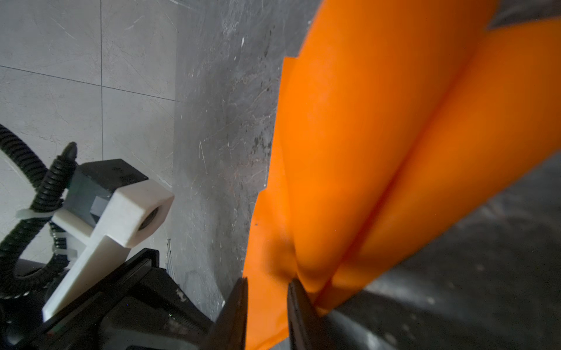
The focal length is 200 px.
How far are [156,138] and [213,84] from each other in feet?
1.603

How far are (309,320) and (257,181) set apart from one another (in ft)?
0.266

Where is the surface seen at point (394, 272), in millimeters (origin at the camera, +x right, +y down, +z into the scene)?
(38, 27, 59)

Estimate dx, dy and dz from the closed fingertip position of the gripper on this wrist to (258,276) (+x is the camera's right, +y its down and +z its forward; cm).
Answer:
(-0.5, 0.4, 1.9)

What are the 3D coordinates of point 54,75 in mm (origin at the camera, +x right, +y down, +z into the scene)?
(-530, -233, 486)

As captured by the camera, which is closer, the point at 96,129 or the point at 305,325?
the point at 305,325

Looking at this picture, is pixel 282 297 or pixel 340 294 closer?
pixel 340 294

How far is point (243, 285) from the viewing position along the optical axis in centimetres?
8.6

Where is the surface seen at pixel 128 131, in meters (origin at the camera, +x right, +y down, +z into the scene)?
(-0.413, -0.120, 0.581)

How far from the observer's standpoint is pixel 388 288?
0.198 feet

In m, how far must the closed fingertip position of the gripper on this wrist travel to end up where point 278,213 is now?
0.033

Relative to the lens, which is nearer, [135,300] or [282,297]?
[282,297]

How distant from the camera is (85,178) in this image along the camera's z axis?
0.346 feet

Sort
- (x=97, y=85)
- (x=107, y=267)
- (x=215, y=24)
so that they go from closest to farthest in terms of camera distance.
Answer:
(x=107, y=267), (x=215, y=24), (x=97, y=85)

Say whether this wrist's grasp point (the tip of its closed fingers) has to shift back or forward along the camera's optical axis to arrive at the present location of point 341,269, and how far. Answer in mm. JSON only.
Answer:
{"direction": "back", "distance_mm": 22}

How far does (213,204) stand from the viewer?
0.720 feet

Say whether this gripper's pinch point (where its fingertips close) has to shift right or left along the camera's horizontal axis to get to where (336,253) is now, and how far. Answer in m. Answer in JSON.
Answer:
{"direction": "right", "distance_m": 0.026}

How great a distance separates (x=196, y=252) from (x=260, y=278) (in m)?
0.207

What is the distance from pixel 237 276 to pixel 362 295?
115mm

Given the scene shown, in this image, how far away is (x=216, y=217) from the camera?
8.20 inches

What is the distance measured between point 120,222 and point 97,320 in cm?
6.1

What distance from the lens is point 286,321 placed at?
0.101 m

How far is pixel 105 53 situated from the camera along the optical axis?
528mm

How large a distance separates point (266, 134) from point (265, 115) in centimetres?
1.2

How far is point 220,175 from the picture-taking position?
198mm

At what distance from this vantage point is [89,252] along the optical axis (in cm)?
11.0

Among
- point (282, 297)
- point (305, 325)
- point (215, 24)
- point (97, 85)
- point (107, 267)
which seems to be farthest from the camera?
point (97, 85)
